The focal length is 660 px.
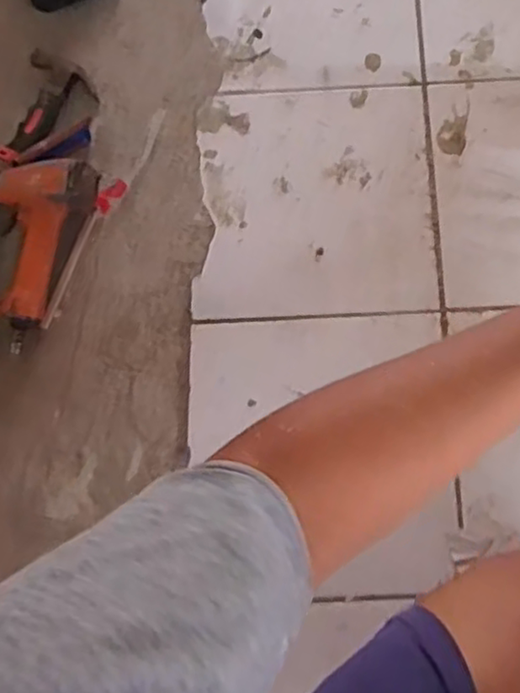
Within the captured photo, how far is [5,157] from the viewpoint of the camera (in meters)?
0.854

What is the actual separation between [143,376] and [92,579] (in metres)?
0.556

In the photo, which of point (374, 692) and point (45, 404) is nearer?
point (374, 692)

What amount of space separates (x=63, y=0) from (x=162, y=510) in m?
0.824

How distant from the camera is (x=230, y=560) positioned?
27.9 cm

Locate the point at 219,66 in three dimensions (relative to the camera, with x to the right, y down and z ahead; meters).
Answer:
(-0.055, -0.382, 0.852)

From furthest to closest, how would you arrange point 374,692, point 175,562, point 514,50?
point 514,50, point 374,692, point 175,562

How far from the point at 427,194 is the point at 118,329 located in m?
0.410

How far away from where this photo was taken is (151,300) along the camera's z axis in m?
0.824

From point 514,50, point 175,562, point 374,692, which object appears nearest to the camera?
point 175,562

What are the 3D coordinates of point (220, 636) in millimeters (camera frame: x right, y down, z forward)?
(-11, 99, 259)

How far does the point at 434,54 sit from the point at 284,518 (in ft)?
2.313

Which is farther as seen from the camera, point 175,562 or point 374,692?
point 374,692

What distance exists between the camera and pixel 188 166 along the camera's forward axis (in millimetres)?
838

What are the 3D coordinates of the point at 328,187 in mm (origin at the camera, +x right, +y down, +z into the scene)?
(87, -204, 803)

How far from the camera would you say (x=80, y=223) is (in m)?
0.836

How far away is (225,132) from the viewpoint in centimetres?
83.6

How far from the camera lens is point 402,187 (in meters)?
0.789

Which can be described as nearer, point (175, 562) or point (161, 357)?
point (175, 562)

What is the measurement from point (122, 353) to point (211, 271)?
14.3 centimetres

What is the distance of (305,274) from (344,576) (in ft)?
1.082

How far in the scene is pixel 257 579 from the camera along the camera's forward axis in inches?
11.00

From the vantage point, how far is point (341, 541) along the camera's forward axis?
13.18 inches
